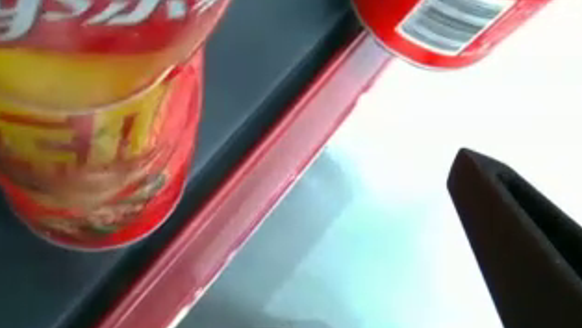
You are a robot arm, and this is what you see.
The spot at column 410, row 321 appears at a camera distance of 125.2 cm.
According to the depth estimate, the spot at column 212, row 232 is 23.6 cm from the camera.
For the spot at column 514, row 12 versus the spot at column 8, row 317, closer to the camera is the spot at column 8, row 317.
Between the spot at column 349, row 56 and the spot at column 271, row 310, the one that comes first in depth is the spot at column 349, row 56.
